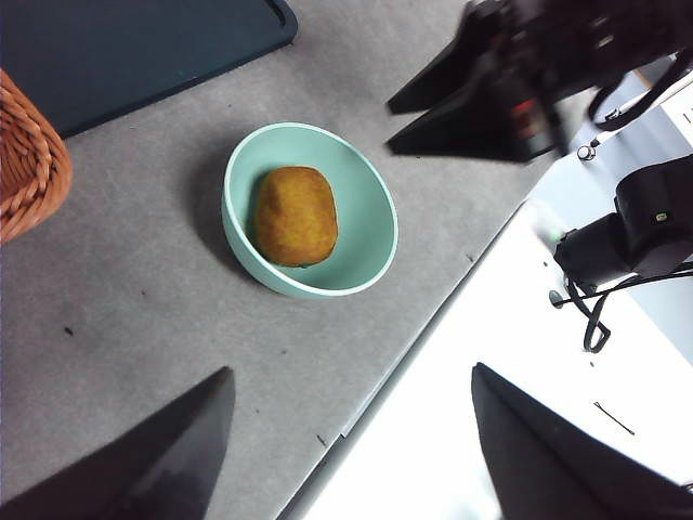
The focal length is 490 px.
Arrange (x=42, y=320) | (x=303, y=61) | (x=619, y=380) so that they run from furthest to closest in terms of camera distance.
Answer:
(x=619, y=380), (x=303, y=61), (x=42, y=320)

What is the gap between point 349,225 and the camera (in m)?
0.37

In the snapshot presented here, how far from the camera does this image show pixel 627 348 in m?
0.52

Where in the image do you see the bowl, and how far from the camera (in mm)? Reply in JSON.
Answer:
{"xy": [368, 217], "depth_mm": 359}

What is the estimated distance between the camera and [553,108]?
0.27 m

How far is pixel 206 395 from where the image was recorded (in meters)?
0.10

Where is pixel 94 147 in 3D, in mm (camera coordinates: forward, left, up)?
(306, 161, 70)

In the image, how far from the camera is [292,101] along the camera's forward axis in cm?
40.9

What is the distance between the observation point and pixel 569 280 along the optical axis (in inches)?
19.61

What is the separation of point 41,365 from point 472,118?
26.2 cm

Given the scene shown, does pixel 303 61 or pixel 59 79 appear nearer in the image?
pixel 59 79

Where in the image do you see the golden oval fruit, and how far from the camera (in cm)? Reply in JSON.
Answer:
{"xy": [296, 215], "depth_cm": 31.2}

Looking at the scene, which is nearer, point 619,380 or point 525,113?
point 525,113

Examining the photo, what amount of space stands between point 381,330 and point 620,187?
0.25m

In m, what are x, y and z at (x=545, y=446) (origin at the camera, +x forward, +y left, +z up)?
(0.083, -0.032, -0.031)

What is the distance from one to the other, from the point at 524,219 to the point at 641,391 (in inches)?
8.29

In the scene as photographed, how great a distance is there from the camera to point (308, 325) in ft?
1.11

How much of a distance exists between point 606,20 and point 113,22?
313mm

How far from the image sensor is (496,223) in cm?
48.8
